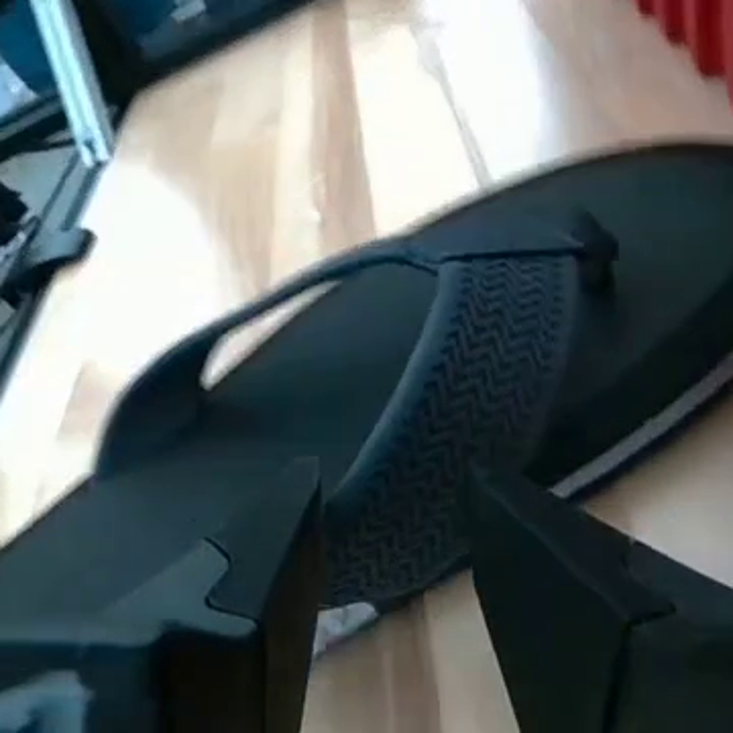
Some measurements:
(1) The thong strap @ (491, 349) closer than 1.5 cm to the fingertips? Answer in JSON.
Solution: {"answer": false}
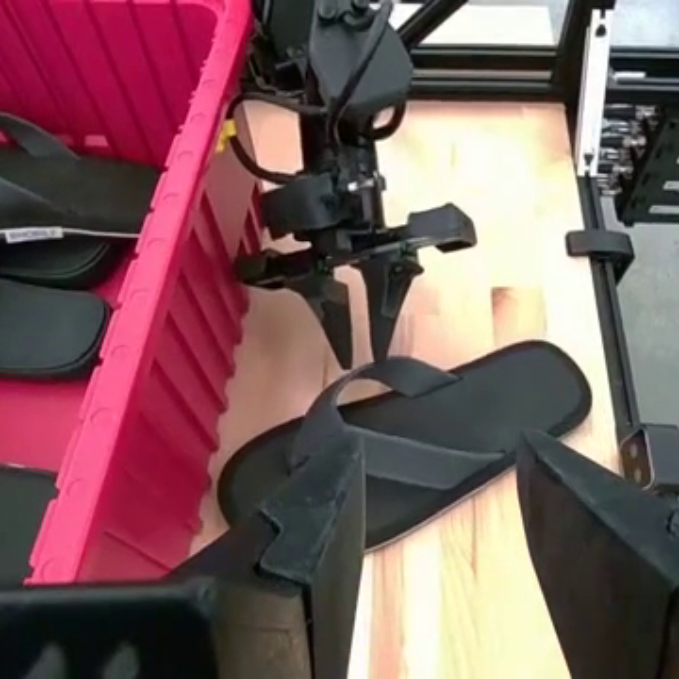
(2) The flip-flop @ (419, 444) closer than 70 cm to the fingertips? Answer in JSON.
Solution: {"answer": true}
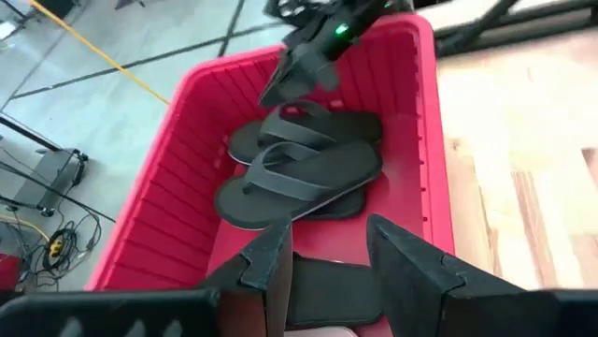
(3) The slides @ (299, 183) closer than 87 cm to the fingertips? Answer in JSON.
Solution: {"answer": true}
